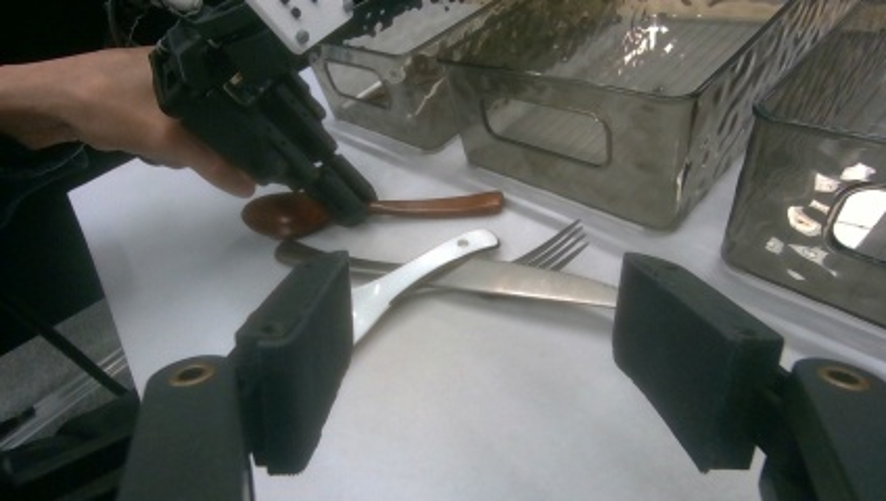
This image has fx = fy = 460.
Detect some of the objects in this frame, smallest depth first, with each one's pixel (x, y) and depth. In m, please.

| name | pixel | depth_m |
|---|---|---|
| clear gray plastic bin | [807, 218] | 0.165 |
| clear gray plastic bin | [627, 109] | 0.197 |
| silver knife | [485, 276] | 0.227 |
| white spoon | [368, 301] | 0.234 |
| silver fork | [565, 245] | 0.243 |
| clear gray plastic bin | [381, 72] | 0.320 |

